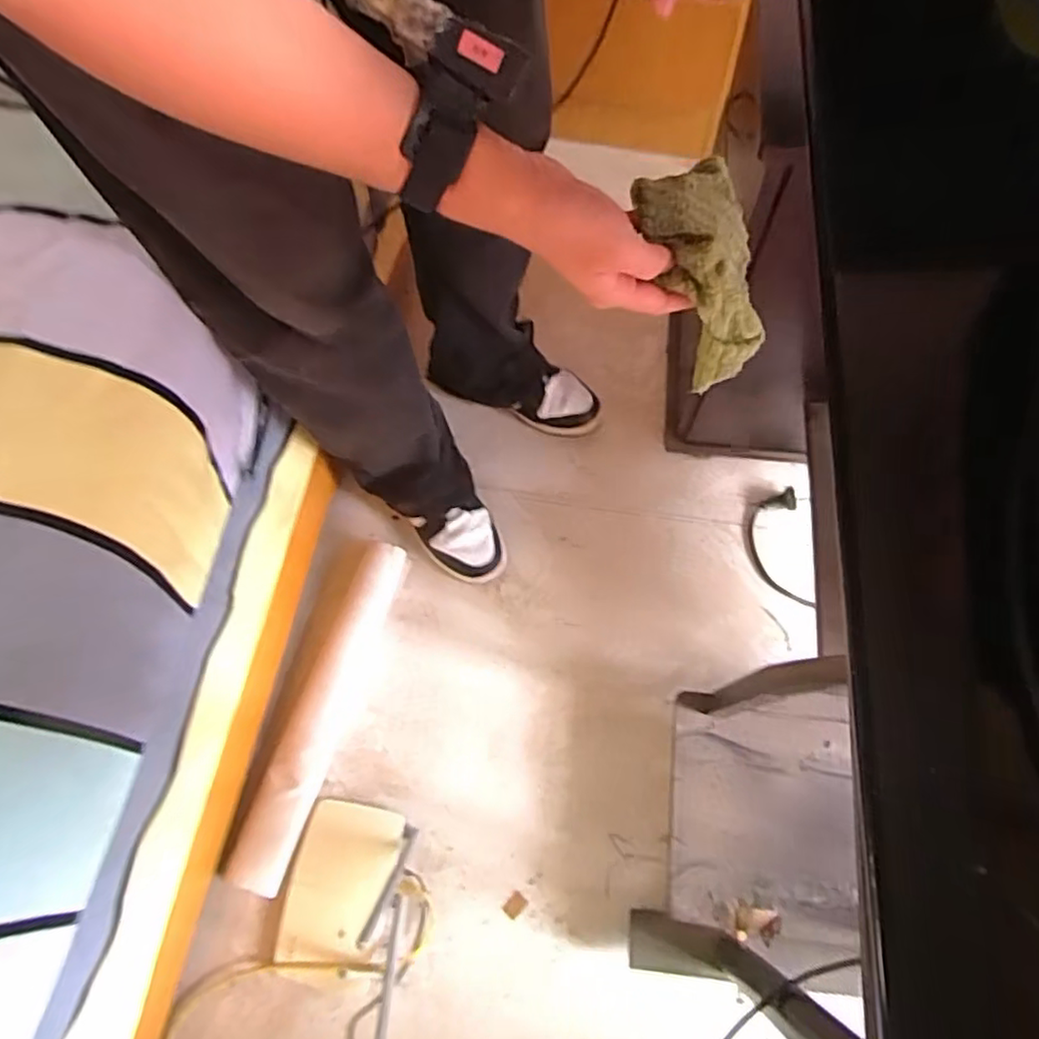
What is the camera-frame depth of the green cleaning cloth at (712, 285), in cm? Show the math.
Edge pixels: (666, 176), (734, 378)
Real span parallel to the image plane ≈ 16.1 cm
Span in pixels = √((734 − 666)² + (378 − 176)²) = 213 px
Focal length ≈ 660 px
Distance from the camera = focal length × real span ÷ span in pixels = 660 × 16.1 ÷ 213 = 49.9 cm
